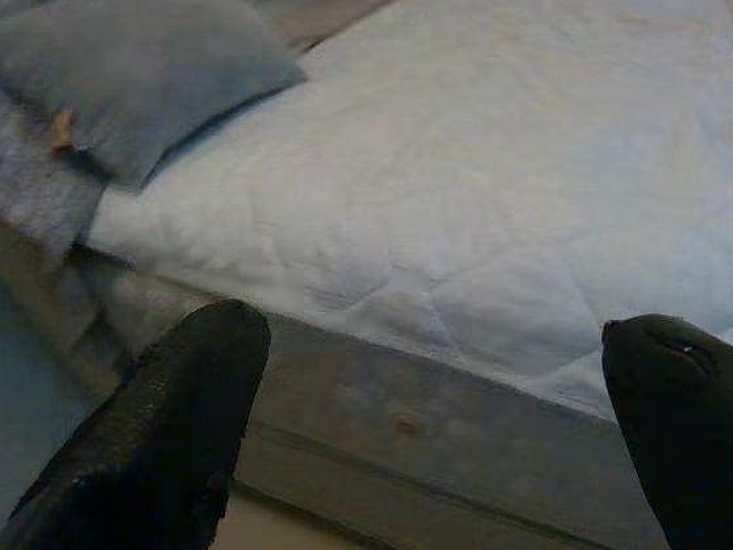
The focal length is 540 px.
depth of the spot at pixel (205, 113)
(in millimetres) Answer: About 771 mm
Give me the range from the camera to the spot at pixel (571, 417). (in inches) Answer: About 16.9 in
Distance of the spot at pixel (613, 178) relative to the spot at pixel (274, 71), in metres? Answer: About 0.580 m
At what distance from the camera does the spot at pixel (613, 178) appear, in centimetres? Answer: About 48.5 cm
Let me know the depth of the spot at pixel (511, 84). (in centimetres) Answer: About 70.8 cm
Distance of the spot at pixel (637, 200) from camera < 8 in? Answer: No
